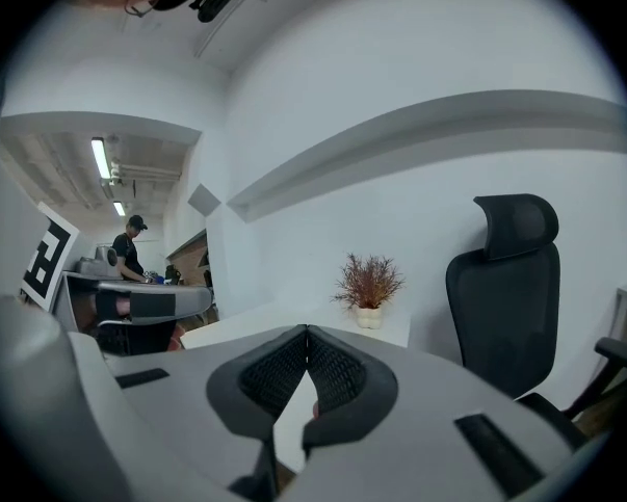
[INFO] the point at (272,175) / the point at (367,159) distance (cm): 45.5
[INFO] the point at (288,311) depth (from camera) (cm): 77.0
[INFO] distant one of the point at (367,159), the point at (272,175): point at (272,175)
